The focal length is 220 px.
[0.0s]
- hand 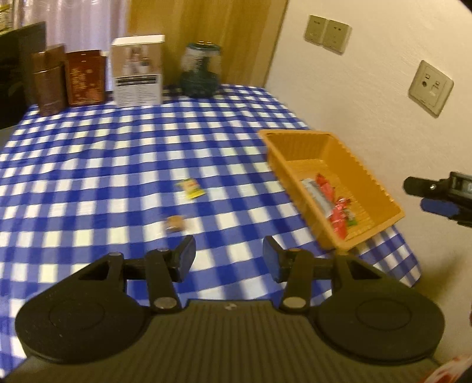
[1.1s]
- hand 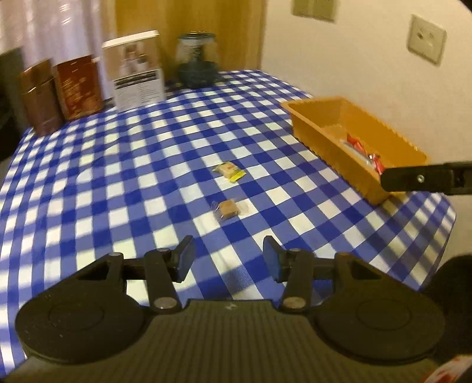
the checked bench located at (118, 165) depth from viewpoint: 348 mm
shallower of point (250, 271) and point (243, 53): point (250, 271)
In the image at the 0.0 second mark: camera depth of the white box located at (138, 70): 467 mm
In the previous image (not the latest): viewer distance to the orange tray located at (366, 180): 396 mm
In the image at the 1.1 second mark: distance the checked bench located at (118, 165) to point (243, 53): 613 mm
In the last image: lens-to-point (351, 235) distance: 259 mm
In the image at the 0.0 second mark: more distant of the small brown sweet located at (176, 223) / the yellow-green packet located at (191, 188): the yellow-green packet
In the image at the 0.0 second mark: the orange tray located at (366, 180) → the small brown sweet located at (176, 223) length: 379 mm
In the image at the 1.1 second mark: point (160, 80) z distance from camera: 489 mm
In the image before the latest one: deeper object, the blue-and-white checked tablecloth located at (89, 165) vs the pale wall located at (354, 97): the pale wall
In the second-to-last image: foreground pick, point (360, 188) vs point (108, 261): point (108, 261)
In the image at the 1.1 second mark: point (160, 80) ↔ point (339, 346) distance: 580 mm
